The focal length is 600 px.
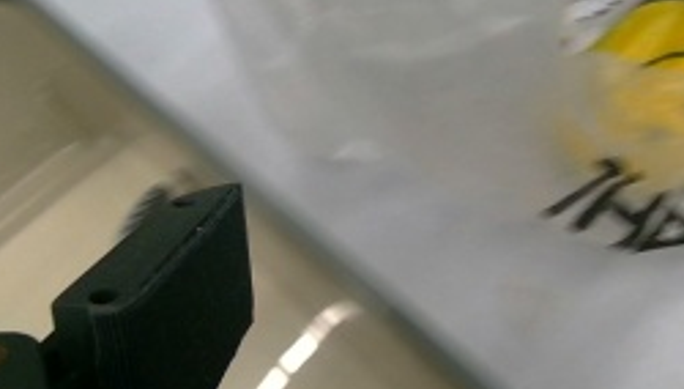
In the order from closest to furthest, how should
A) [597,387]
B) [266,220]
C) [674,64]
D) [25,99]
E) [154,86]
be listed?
[266,220] → [597,387] → [674,64] → [25,99] → [154,86]

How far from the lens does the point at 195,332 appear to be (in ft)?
0.28

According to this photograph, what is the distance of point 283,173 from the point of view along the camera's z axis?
26.0 centimetres

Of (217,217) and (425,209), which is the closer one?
(217,217)

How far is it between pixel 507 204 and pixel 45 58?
186 mm

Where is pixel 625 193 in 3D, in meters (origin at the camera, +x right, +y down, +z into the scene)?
(0.109, -0.001, 0.216)

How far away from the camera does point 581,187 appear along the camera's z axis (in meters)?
0.22

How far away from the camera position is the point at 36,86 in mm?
260

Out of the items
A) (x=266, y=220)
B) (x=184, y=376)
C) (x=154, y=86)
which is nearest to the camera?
(x=184, y=376)

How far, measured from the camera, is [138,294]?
0.07m

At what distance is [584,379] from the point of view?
190mm

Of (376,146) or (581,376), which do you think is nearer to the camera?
(581,376)

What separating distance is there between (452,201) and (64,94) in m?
0.17

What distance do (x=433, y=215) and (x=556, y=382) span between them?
0.257 feet

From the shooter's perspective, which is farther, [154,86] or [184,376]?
[154,86]

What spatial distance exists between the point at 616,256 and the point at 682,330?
3.4 cm

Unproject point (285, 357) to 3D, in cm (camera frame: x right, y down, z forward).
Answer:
(-1.9, 5.8, 21.6)

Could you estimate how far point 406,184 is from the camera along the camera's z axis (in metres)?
0.24

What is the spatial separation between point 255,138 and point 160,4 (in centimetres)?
11.0

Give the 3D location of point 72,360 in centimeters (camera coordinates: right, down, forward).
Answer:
(-3.1, 1.9, 7.3)

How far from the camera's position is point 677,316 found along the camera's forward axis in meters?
0.19

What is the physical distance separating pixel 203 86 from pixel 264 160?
0.06 meters

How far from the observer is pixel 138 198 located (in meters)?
0.27
